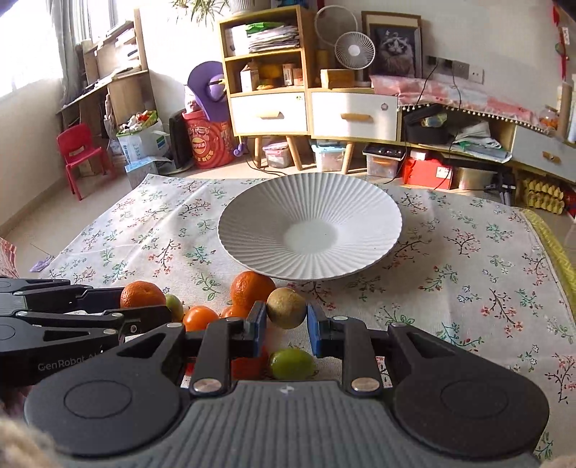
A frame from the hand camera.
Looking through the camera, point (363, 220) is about 31.1 centimeters away.
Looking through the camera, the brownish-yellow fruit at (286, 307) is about 13.9 centimeters away.
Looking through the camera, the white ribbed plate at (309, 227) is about 33.6 centimeters away.
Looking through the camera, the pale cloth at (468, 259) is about 25.9 centimeters away.
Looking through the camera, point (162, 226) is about 37.3 centimeters away.
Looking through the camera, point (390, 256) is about 28.2 centimeters away.
